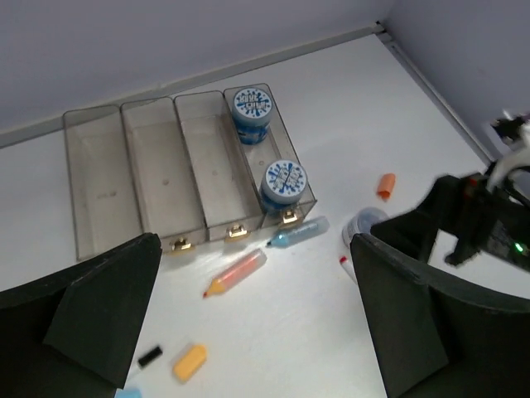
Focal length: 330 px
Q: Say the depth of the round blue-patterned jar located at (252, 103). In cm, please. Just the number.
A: 50
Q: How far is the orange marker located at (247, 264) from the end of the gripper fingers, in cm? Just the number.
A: 32
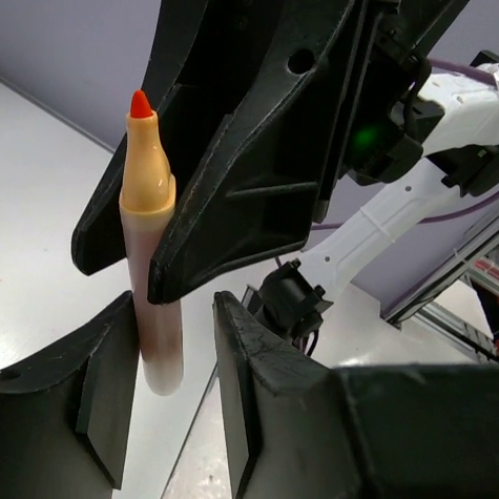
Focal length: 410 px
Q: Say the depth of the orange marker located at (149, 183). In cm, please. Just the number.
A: 10
